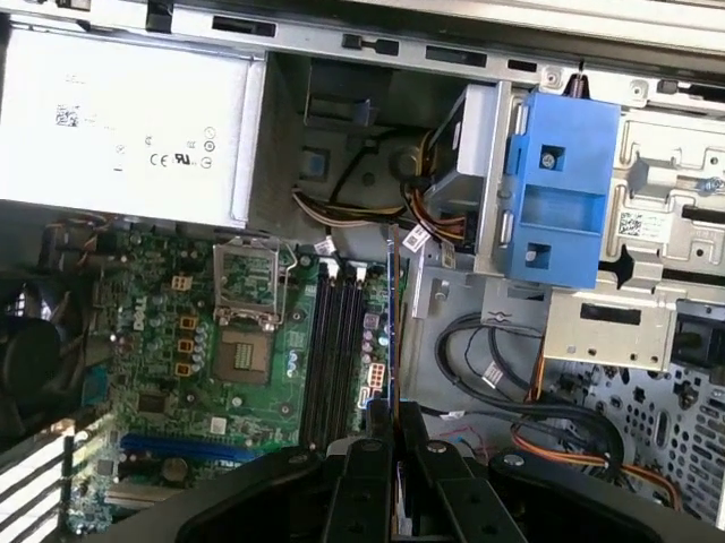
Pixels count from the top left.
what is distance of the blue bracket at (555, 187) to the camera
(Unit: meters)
~0.194 meters
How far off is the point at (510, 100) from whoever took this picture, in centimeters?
~19.7 centimeters
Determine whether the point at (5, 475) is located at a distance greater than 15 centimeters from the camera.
Yes
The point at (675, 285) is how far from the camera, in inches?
~8.1 inches
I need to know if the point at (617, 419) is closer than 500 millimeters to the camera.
Yes
